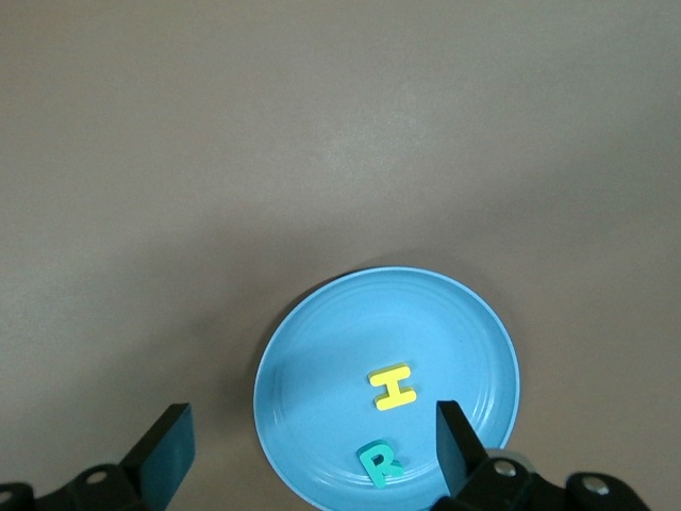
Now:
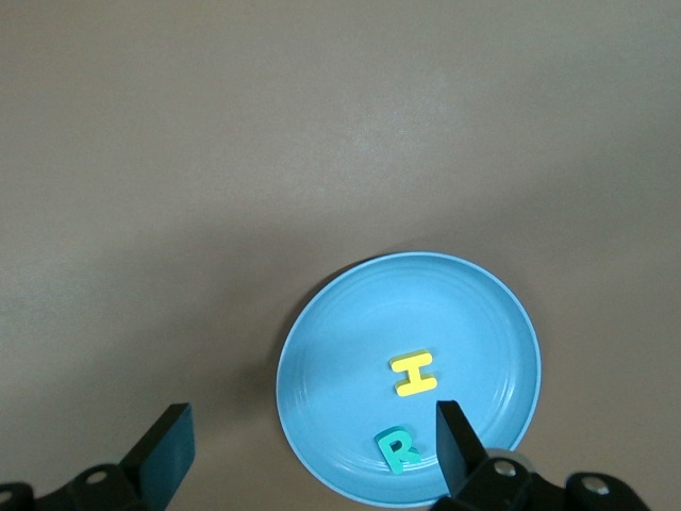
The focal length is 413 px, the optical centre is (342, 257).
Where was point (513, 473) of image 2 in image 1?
on the gripper
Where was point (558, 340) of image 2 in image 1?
[537, 350]
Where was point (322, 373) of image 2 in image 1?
[301, 388]
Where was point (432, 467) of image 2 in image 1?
[415, 480]
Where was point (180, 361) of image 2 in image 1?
[159, 379]
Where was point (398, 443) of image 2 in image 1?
[380, 457]
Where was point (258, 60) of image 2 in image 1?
[229, 80]
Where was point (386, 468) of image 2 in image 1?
[369, 482]
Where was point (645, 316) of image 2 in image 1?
[624, 324]
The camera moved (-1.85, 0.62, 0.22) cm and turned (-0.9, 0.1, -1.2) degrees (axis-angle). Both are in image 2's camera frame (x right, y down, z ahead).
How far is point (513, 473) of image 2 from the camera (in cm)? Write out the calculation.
In image 1: it moves with the camera, so can't triangulate
Depth by eye ≈ 10.1 cm
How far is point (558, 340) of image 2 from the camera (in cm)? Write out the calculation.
In image 1: (537, 350)
Lens distortion: small
With the camera's turn undone = (537, 350) rotated by (0.9, -0.1, 1.2) degrees = (534, 347)
Parallax in x = 534 - 558 = -24 px
Pixels from centre = 534 - 342 = 192 px
Depth = (focal length * move right - pixels from centre * move ahead) / parallax = (413 * (-1.85) - 192 * 0.22) / (-24) = (-764.05 - 42.24) / (-24) = -806.29 / (-24) = 33.6 cm
